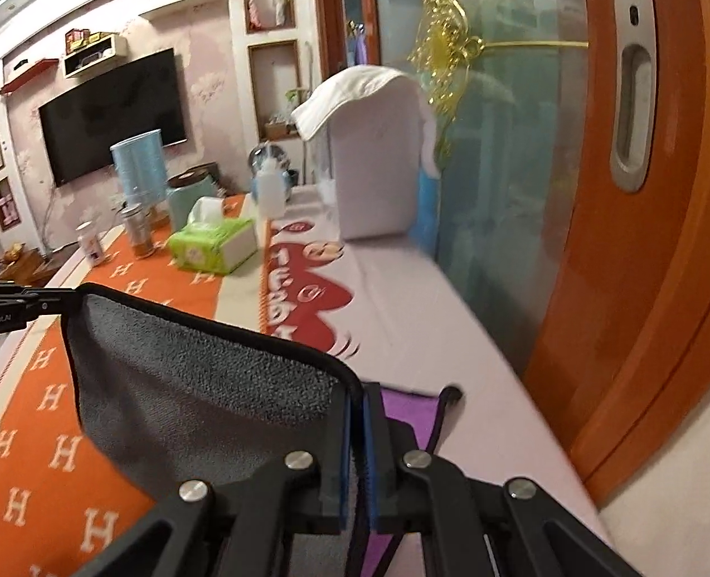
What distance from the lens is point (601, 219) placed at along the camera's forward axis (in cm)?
21.4

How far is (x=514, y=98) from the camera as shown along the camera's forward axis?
0.309m

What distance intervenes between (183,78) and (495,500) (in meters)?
2.312

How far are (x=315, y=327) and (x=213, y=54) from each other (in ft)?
6.660

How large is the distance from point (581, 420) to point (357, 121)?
1.555ft

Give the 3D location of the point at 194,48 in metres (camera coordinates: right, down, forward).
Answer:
(-0.965, -1.466, 1.514)

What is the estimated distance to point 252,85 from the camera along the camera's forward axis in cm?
168.0

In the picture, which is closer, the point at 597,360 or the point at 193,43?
the point at 597,360

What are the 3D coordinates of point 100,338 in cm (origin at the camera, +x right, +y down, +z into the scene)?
(-16.5, 3.1, 17.4)

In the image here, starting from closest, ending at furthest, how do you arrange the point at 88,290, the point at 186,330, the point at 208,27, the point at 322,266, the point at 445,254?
the point at 186,330
the point at 88,290
the point at 322,266
the point at 445,254
the point at 208,27

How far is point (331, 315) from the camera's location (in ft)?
1.425

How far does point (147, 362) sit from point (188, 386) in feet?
0.108

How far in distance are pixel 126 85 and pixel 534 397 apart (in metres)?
2.418

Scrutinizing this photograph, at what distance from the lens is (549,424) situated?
293 mm

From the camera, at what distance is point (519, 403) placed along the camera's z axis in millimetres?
298

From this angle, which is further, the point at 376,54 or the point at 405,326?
the point at 376,54

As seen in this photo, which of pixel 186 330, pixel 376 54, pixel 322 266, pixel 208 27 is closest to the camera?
pixel 186 330

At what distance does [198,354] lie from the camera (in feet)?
0.475

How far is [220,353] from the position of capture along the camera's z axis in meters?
0.141

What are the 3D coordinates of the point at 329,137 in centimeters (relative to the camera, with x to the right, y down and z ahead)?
(-3.8, -22.9, 48.0)

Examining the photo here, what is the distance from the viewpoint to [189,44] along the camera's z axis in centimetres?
148.6

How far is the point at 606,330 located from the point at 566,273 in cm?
7.5

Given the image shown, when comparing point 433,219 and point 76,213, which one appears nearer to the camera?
point 433,219
